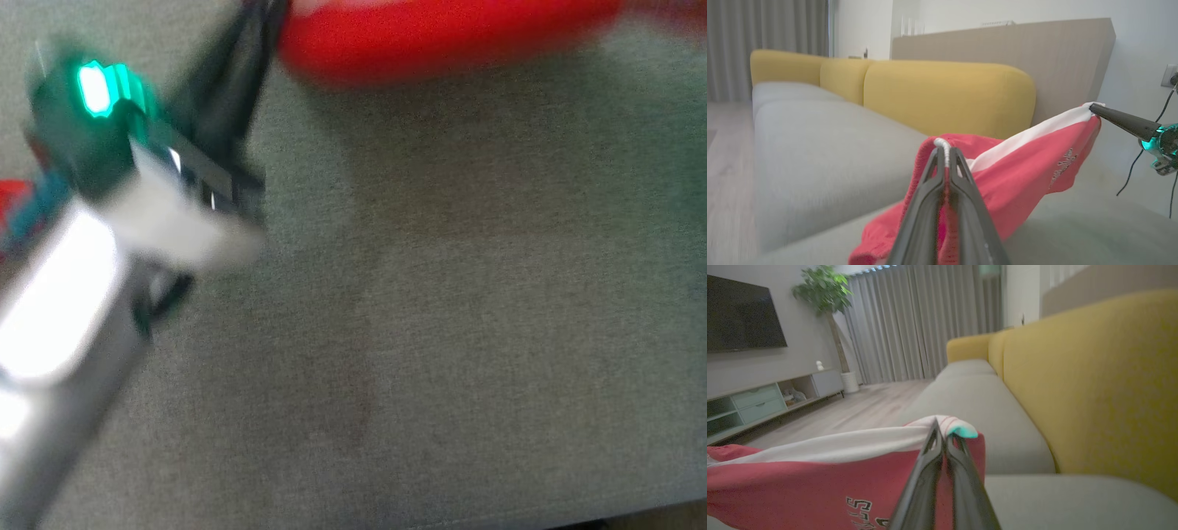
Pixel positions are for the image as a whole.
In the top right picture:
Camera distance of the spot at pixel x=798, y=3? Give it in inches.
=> 101.3
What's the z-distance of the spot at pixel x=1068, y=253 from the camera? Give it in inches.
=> 9.7
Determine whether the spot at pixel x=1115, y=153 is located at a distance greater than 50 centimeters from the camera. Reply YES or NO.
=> YES.
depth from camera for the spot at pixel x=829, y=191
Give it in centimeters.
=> 39.1
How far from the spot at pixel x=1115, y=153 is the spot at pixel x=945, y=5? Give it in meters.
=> 1.537
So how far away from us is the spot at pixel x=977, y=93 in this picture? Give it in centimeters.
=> 70.7
